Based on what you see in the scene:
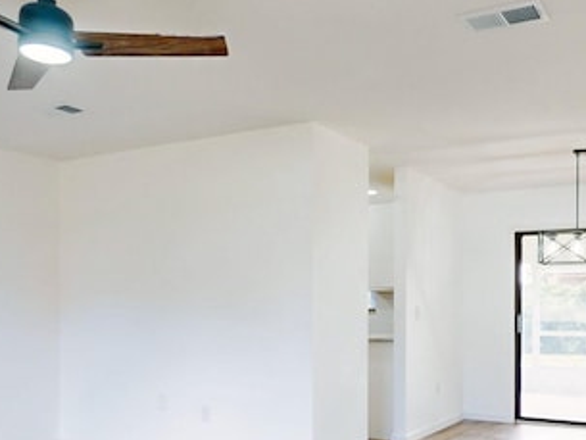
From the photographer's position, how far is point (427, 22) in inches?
117

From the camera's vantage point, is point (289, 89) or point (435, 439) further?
point (435, 439)

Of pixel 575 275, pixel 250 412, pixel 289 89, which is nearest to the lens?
pixel 289 89

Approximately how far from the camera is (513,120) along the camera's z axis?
14.2ft

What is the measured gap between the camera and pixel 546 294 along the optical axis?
688cm

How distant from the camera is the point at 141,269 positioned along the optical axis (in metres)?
5.59

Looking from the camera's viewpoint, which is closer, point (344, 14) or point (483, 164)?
point (344, 14)

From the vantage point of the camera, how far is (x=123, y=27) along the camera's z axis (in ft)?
10.8

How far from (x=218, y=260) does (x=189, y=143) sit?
3.33ft

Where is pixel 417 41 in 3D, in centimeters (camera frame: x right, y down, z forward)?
(64, -88, 317)

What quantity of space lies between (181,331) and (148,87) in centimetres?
206

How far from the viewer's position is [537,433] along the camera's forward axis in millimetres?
5800

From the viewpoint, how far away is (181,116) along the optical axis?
4.68 m

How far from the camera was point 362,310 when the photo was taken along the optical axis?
5.05m

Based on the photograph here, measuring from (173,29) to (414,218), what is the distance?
3400 mm

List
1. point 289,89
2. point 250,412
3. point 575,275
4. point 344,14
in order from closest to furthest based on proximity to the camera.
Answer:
point 344,14 → point 289,89 → point 250,412 → point 575,275

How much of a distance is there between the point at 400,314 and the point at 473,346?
63.4 inches

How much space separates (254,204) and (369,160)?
4.34ft

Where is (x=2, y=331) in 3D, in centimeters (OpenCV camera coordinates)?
(-245, 100, 574)

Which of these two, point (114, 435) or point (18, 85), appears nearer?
point (18, 85)

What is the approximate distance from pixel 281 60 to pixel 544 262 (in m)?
4.53

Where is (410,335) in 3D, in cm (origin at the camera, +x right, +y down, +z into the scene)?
(112, 110, 572)

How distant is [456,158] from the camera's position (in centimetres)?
551
